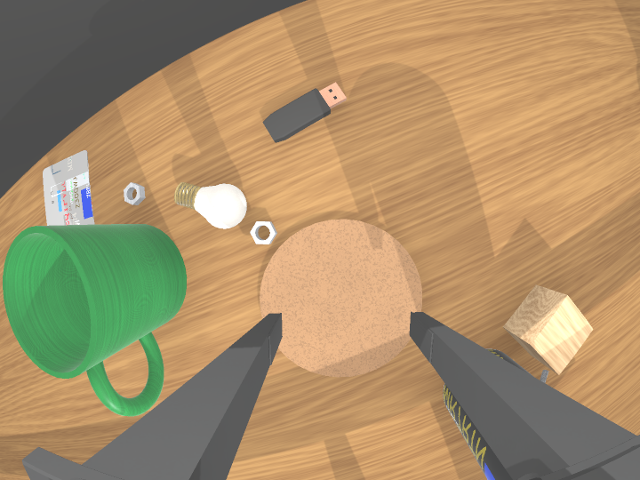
Depth-wise, of the cube located at column 549, row 327 and the card located at column 68, row 192, the nearer is the cube.
When the mug located at column 118, row 294 and the coaster located at column 341, row 297 are compared by camera distance, the farther is the coaster.
The scene depth at the plug located at column 303, row 112 is 18.0cm.
The z-distance from the camera to the spot at pixel column 305, row 458 is 20.0cm.
Of the nut located at column 256, row 235 and the spot at pixel column 66, row 53, the lower depth value goes to the nut located at column 256, row 235.
The distance between the lens and the bulb located at column 213, row 203 is 16.8cm.
In this image, the depth of the spot at pixel column 154, row 109 is roughly 19.3cm.
